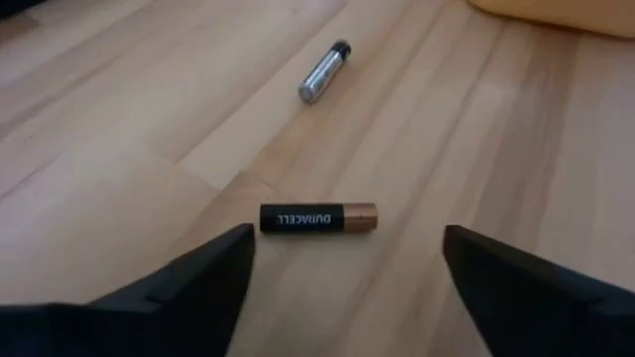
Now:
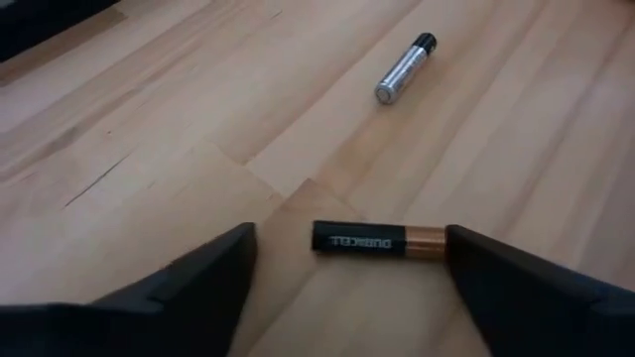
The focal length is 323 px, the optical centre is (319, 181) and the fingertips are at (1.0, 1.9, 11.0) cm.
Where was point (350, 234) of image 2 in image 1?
[294, 213]
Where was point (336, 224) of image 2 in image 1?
[280, 206]
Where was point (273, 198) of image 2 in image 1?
[208, 191]
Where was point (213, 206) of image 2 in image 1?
[149, 202]
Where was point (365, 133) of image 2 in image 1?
[291, 128]
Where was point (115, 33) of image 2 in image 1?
[30, 39]
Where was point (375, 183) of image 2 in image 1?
[304, 171]
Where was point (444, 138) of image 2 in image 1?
[360, 129]
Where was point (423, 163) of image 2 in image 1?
[344, 151]
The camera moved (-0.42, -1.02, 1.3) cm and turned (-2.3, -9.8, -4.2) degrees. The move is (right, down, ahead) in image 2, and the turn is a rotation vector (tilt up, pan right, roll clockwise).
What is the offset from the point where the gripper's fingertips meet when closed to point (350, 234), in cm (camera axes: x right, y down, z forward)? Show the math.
In image 1: (294, 213)
Lens distortion: small
Without the rotation = (294, 213) rotated by (2.3, 9.8, 4.2) degrees = (348, 200)
Shift in y = 200 - 234 = -34 px
Pixels from centre = 200 - 181 = 19 px
Depth = (focal length * move down - pixels from centre * move ahead) / shift = (323 * (-1.02) - 19 * 1.3) / (-34) = (-329.46 - 24.7) / (-34) = -354.16 / (-34) = 10.4 cm
Right of the camera = (x - centre x) * depth / focal length = (350 - 319) * 10.4 / 323 = 1.0 cm
Down from the camera = (y - centre y) * depth / focal length = (234 - 181) * 10.4 / 323 = 1.7 cm
From the fingertips = (right, down, depth) - fingertips = (1.0, 1.7, 10.4) - (1.0, 1.9, 11.0) = (0.0, -0.2, -0.6) cm
Is that point where the fingertips would close? yes
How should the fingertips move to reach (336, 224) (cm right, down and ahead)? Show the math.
In image 1: (280, 206)
Lens distortion: small
Without the rotation = (280, 206) rotated by (2.3, 9.8, 4.2) degrees = (334, 192)
Shift in y = 192 - 224 = -32 px
Pixels from centre = 192 - 181 = 11 px
Depth = (focal length * move down - pixels from centre * move ahead) / shift = (323 * (-1.02) - 11 * 1.3) / (-32) = (-329.46 - 14.3) / (-32) = -343.76 / (-32) = 10.7 cm
Right of the camera = (x - centre x) * depth / focal length = (336 - 319) * 10.7 / 323 = 0.6 cm
Down from the camera = (y - centre y) * depth / focal length = (224 - 181) * 10.7 / 323 = 1.4 cm
From the fingertips = (right, down, depth) - fingertips = (0.6, 1.4, 10.7) - (1.0, 1.9, 11.0) = (-0.4, -0.5, -0.3) cm
Is that point where the fingertips would close? yes
